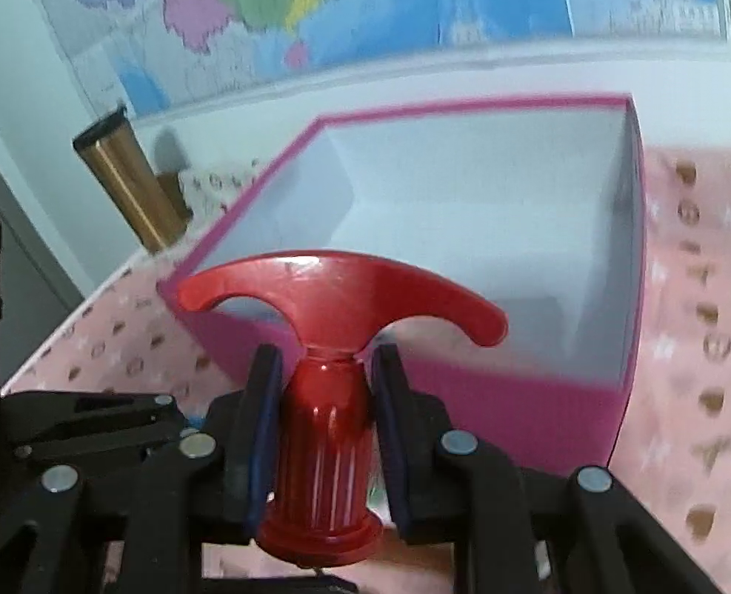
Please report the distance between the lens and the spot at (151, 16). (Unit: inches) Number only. 17.8
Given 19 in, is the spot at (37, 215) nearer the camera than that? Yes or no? no
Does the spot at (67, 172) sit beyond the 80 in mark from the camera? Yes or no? no
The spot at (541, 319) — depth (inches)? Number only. 11.8
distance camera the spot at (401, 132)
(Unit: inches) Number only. 15.3
